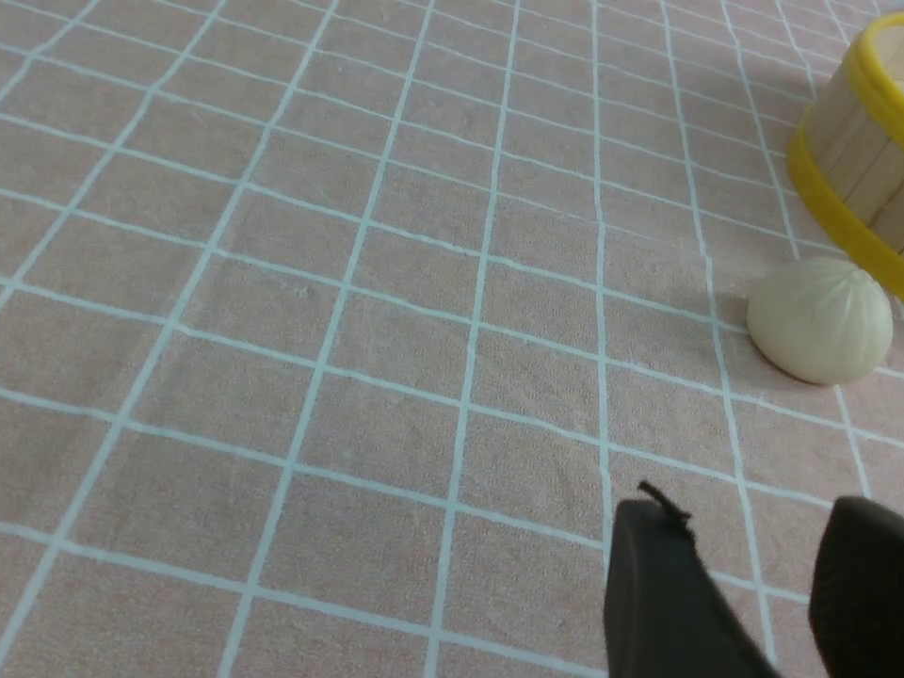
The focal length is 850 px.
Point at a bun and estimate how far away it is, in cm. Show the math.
Position in the image: (821, 321)
Edges: (819, 257), (819, 384)
Span in pixels = 384 - 257 = 127 px
Physical span ≈ 4.8 cm
Depth = focal length · physical span / span in pixels = 850 · 4.8 / 127 = 32.1 cm
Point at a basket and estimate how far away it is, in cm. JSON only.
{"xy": [894, 189], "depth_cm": 38.0}
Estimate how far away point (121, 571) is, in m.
0.21
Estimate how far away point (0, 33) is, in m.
0.35
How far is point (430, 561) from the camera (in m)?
0.23
